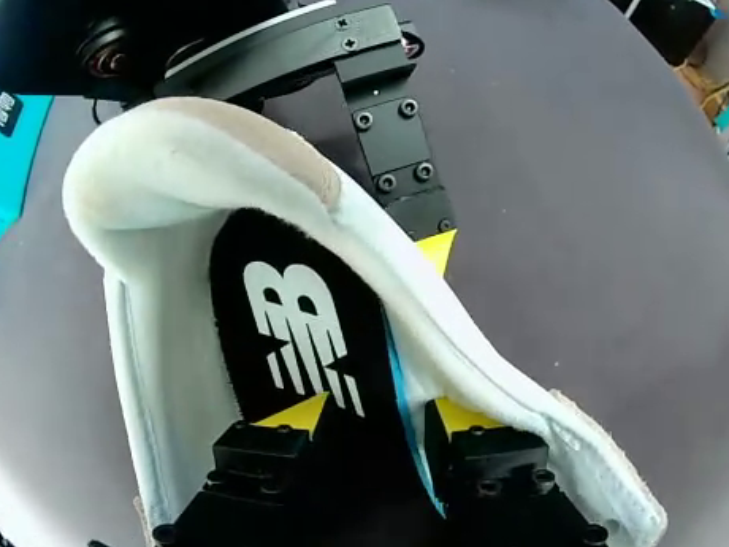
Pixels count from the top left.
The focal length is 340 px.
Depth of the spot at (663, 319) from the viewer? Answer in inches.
~5 in
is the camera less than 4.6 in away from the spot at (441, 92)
no
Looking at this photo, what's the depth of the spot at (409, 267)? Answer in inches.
~3 in
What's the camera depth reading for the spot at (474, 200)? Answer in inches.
~6 in
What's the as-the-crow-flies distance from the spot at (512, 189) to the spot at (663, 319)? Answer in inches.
~5 in
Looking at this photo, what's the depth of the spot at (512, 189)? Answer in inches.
~6 in
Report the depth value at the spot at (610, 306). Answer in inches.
~5 in
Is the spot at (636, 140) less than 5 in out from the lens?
no
